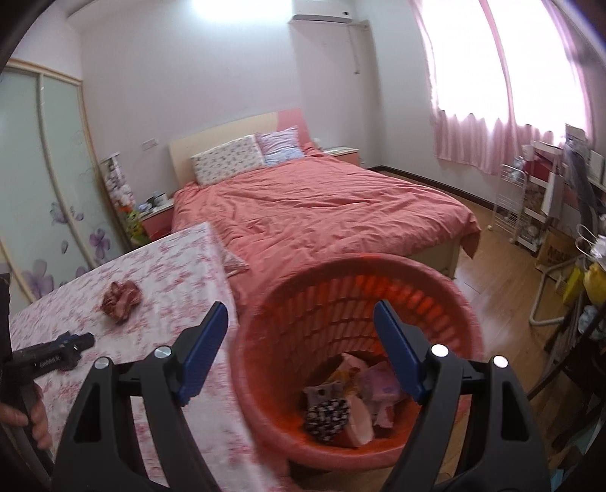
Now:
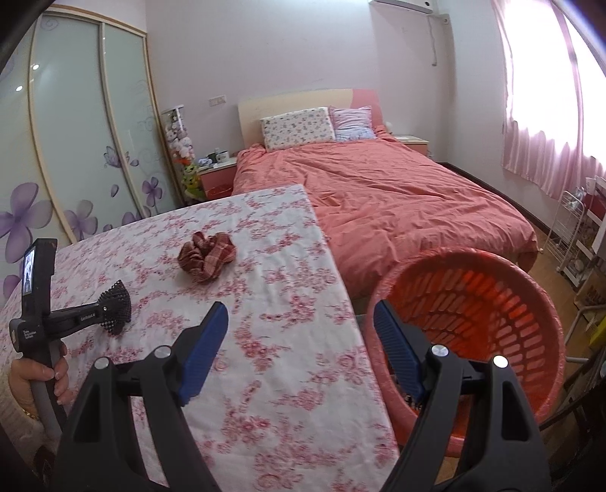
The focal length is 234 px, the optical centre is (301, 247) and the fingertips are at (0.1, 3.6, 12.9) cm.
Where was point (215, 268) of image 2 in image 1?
[124, 311]
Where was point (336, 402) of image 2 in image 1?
[199, 411]
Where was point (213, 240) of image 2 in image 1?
[124, 287]
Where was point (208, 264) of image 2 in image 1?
[118, 308]
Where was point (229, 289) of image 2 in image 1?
[135, 326]
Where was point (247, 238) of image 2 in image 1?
[153, 282]
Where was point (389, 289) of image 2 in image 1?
[258, 310]
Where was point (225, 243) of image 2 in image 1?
[131, 289]
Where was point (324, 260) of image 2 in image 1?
[204, 291]
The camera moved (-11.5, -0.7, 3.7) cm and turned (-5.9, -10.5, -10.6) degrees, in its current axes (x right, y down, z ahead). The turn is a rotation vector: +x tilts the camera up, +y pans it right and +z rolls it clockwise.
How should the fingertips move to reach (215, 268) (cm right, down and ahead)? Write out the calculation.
Same point in image 1: (124, 311)
Lens distortion: too large to triangulate
Estimated depth ≈ 28.3 cm
Right of the camera ≈ -11.0 cm
Down from the camera ≈ 2.7 cm
From the fingertips = (right, down, depth) − fingertips = (-11.0, 2.7, 28.3) − (0.1, 3.6, 12.9) = (-11.1, -0.9, 15.4) cm
Between the fingers? no
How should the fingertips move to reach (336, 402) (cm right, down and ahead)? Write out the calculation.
Same point in image 1: (199, 411)
Lens distortion: too large to triangulate
Estimated depth ≈ 15.2 cm
Right of the camera ≈ 2.8 cm
Down from the camera ≈ 12.2 cm
From the fingertips = (right, down, depth) − fingertips = (2.8, 12.2, 15.2) − (0.1, 3.6, 12.9) = (2.7, 8.6, 2.3) cm
Between the fingers? no
